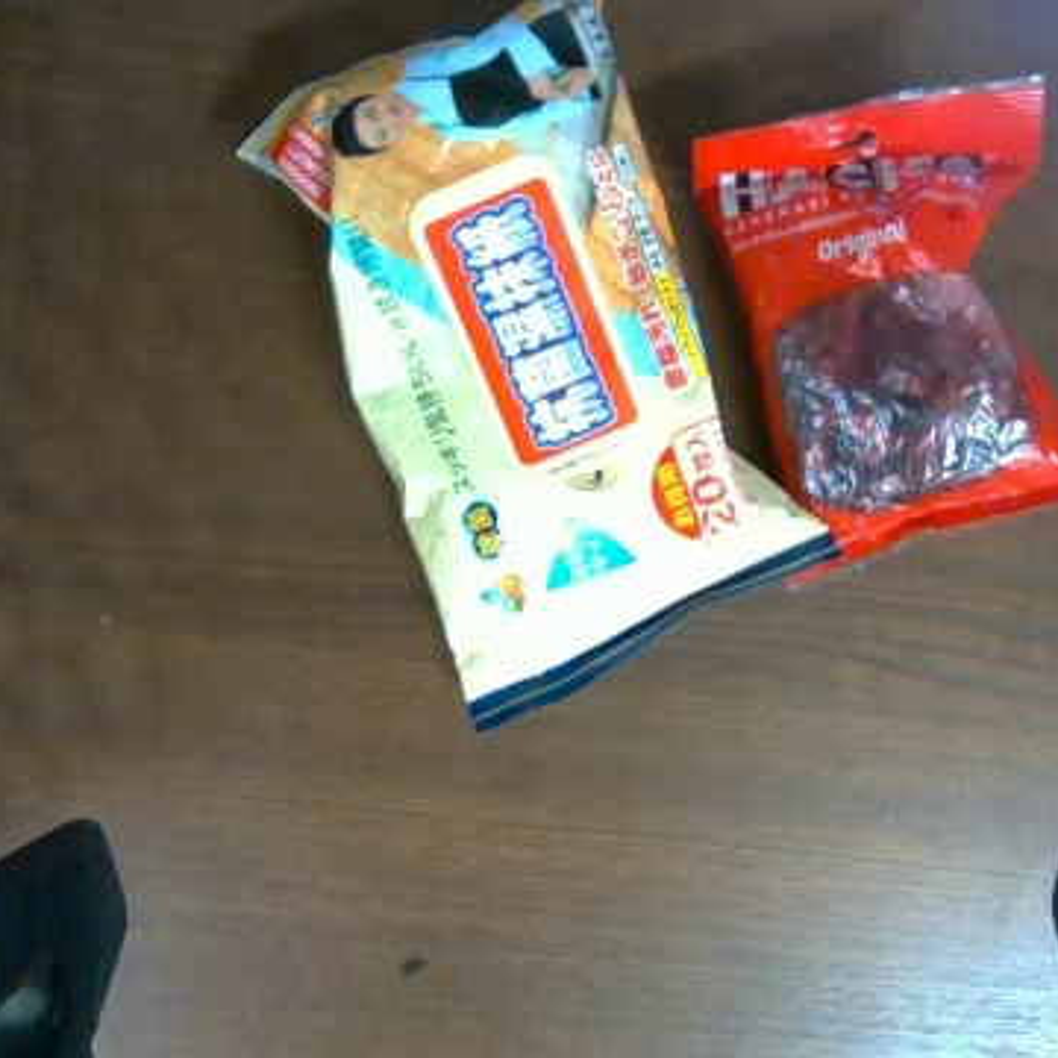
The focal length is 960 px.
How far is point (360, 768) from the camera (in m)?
0.339
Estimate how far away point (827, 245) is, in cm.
32.2
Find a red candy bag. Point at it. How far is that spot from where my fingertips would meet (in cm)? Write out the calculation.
Where the fingertips would meet: pixel (586, 869), depth: about 9.5 cm
Red candy bag: pixel (850, 195), depth: about 32.0 cm
Ahead = object depth - fingertip depth = 32.0 - 9.5 = 22.5 cm
Right of the fingertips: about 8.7 cm
Down from the fingertips: about -14.7 cm
Distance = sqrt(ahead^2 + right^2 + down^2) = sqrt(22.5^2 + 8.7^2 + (-14.7)^2) = 28.2 cm
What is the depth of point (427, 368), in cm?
31.4
